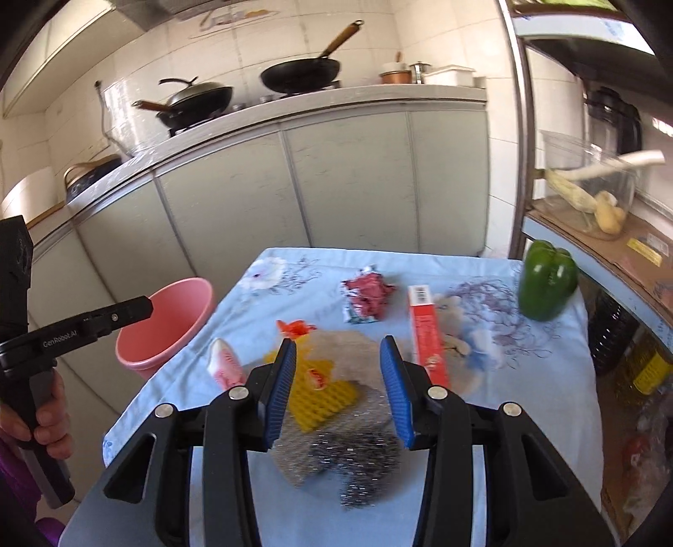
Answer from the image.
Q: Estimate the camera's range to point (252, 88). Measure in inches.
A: 36.5 inches.
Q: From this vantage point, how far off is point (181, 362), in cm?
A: 28.5 centimetres.
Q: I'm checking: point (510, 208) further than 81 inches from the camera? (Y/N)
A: N.
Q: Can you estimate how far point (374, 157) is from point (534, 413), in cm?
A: 75.9 centimetres.
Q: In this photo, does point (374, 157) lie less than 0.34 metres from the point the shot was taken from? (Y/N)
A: N.
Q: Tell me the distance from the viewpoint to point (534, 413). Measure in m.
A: 0.160 metres.
